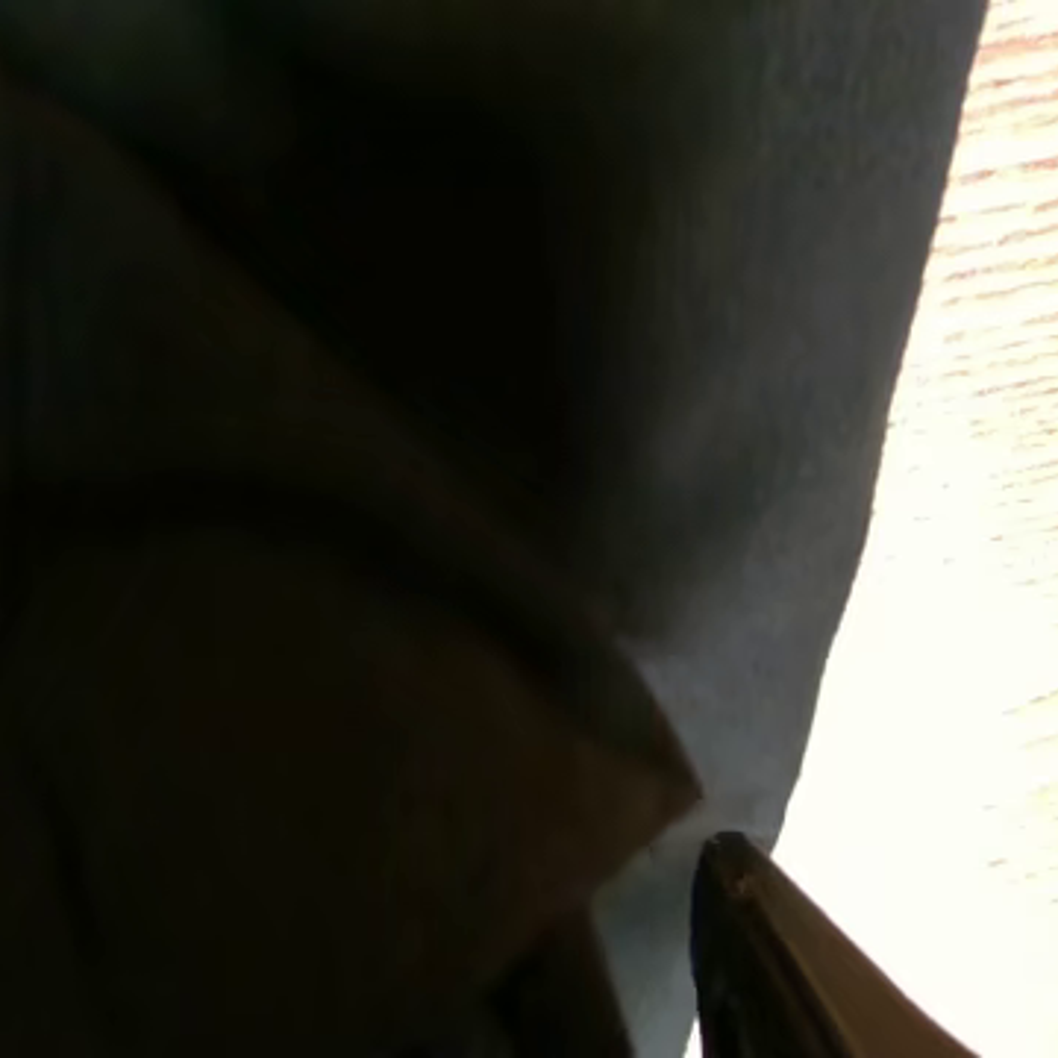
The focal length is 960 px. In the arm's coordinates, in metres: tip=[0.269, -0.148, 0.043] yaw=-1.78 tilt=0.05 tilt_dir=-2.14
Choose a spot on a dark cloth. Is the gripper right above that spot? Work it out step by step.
Dark cloth: pixel (257, 362)
Spot straight below the gripper: (542, 678)
Offset right in the image: about -0.034 m
Offset up in the image: about 0.039 m
Image right, in the arm's axes = (cos(yaw), sin(yaw)) = (cos(-1.78), sin(-1.78)) = (-0.208, -0.978)
Image up, in the arm's axes = (-sin(yaw), cos(yaw)) = (0.978, -0.208)
Move = offset right * image right + offset up * image up = -0.034 * (-0.208, -0.978) + 0.039 * (0.978, -0.208) = (0.045, 0.025) m
Goal = tip + move = (0.269, -0.148) + (0.045, 0.025) = (0.314, -0.123) m
Distance to move = sqrt(0.045^2 + 0.025^2) = 0.051 m
Lined up (within 0.02 m)? 0.051 >= 0.02, so no
